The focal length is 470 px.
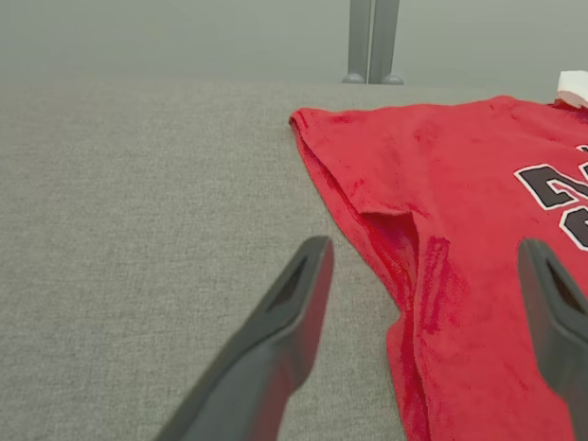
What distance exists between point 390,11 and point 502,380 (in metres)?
0.651

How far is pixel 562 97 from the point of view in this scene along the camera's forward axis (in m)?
0.387

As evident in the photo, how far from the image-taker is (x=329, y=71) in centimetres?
76.9

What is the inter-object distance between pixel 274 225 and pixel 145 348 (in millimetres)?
94

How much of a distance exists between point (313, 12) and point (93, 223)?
1.783 feet

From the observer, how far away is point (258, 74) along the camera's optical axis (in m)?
0.773

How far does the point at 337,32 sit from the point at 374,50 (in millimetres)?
66

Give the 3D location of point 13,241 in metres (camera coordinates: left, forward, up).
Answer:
(0.146, 0.285, -0.012)

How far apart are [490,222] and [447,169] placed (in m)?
0.058

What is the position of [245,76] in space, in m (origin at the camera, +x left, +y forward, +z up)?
(0.072, 0.774, 0.229)

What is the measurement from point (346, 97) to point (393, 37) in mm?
376

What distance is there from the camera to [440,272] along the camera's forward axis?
223 mm

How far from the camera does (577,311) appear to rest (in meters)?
0.076

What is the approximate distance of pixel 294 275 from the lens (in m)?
0.096

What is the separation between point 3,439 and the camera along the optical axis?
0.203m

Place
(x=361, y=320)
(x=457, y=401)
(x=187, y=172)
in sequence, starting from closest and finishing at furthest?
(x=457, y=401) → (x=361, y=320) → (x=187, y=172)

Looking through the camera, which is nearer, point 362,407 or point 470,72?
point 362,407

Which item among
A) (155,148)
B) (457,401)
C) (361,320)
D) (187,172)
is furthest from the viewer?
(155,148)

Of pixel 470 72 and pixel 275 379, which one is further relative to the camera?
pixel 470 72

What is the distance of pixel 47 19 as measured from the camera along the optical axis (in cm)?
71.5

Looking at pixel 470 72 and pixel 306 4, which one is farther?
pixel 470 72

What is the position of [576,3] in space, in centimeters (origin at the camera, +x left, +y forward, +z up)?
(-46.3, 69.0, 36.8)

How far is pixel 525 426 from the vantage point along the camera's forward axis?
185mm
